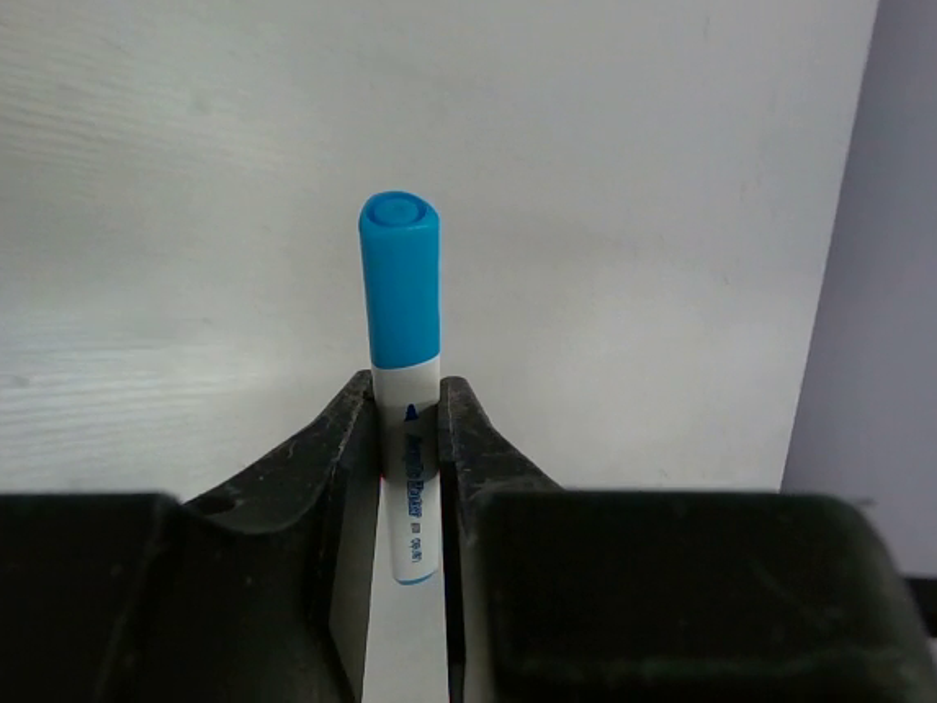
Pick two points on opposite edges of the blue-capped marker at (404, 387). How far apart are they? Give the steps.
Actual span ≈ 1.2 cm
Edges: (374, 387), (438, 387)
Span in pixels = 438 - 374 = 64 px
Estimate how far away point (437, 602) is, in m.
0.37
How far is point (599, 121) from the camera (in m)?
0.38
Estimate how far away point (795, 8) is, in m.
0.49
